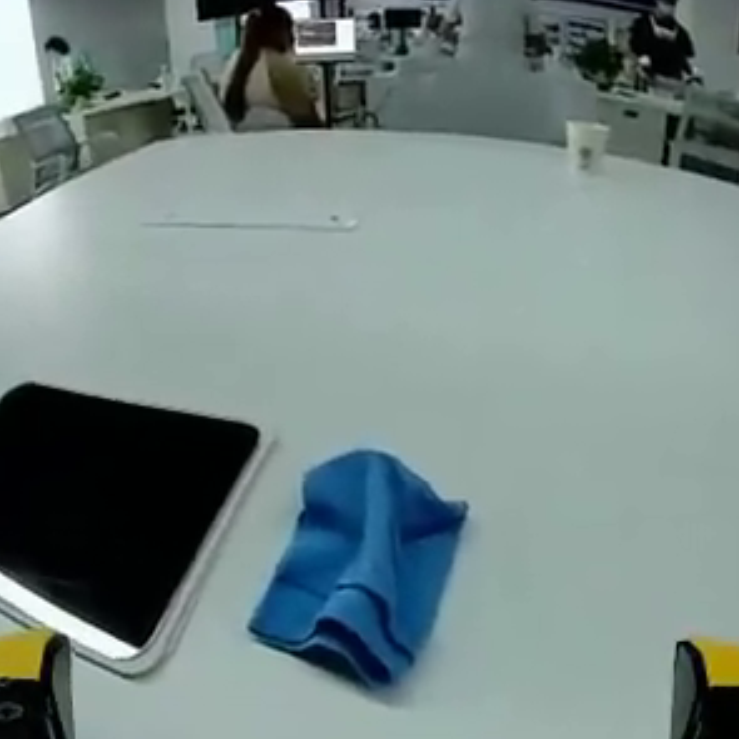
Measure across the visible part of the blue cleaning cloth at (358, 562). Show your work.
True size ≈ 7.3 cm
Endpoints: (293, 537), (440, 594)
Size in the image = √((440 - 293)² + (594 - 537)²) = 158 px
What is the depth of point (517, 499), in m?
0.265
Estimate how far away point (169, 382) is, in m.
0.359
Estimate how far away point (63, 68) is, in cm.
360.3
